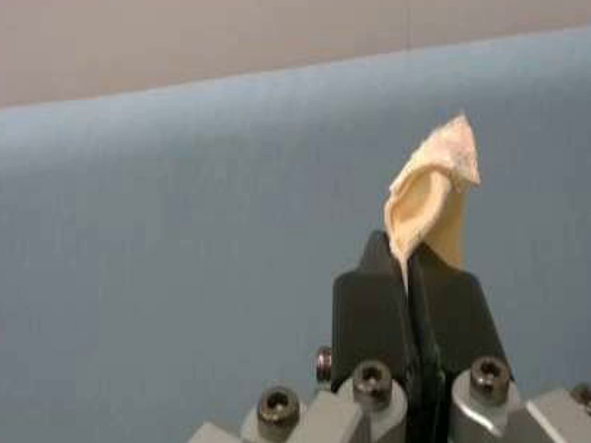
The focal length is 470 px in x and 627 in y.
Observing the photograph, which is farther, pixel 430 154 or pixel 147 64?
pixel 147 64

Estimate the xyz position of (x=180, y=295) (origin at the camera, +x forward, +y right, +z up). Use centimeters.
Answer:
(56.0, -13.1, -6.5)

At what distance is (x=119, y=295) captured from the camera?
22.13 inches

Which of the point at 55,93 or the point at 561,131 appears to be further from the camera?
the point at 55,93

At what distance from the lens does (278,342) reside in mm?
566

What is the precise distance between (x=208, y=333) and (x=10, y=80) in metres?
0.36

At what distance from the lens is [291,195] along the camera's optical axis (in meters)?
0.54

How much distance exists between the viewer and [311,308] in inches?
21.94

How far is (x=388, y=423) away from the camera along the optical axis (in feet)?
0.27

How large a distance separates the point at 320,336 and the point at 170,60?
335mm

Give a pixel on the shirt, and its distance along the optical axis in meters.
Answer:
[430, 198], 0.115 meters

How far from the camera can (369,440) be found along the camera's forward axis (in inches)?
3.08

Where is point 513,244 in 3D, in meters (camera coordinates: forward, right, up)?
(0.535, 0.260, -0.020)

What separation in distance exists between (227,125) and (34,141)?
21.2 cm

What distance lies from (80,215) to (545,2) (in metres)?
0.61

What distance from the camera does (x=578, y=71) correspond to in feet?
1.67

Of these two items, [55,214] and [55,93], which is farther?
[55,93]

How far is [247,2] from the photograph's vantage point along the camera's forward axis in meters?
0.63
